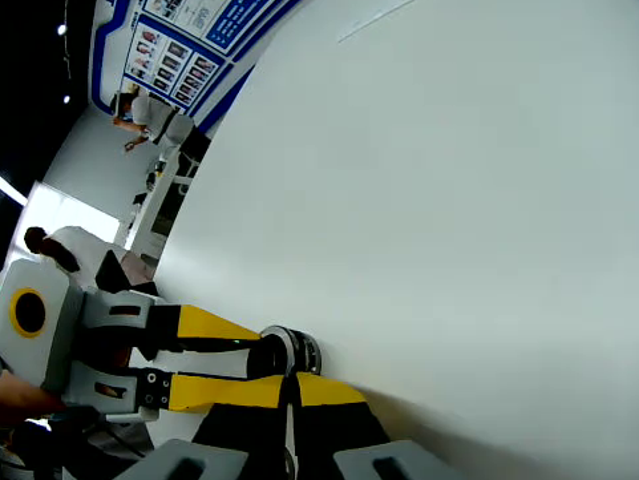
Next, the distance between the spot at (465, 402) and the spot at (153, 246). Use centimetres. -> 318.7cm
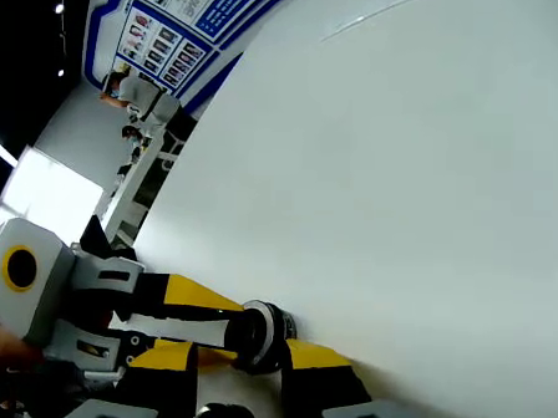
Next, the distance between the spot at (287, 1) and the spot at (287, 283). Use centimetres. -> 229.4cm
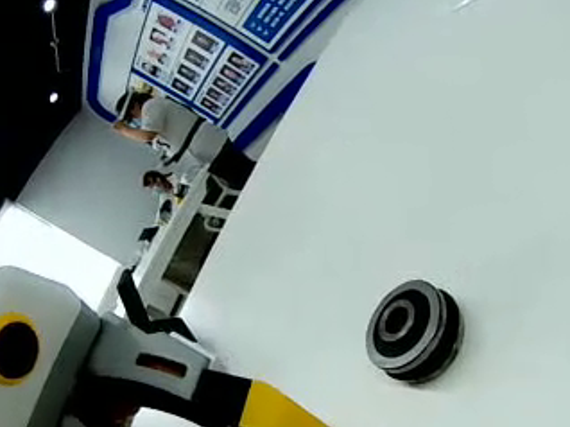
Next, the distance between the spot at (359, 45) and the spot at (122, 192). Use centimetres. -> 391.1cm
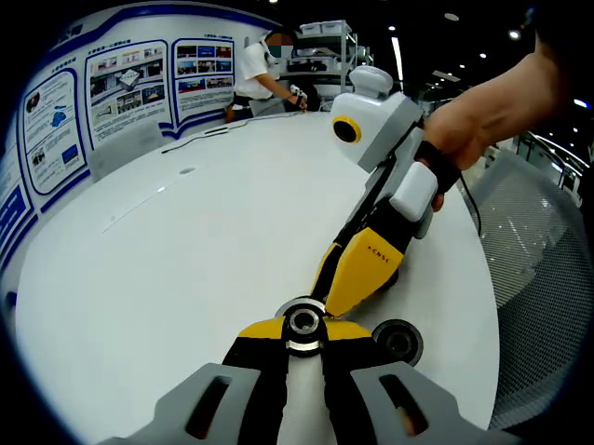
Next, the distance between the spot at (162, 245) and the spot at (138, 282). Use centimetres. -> 6.1cm
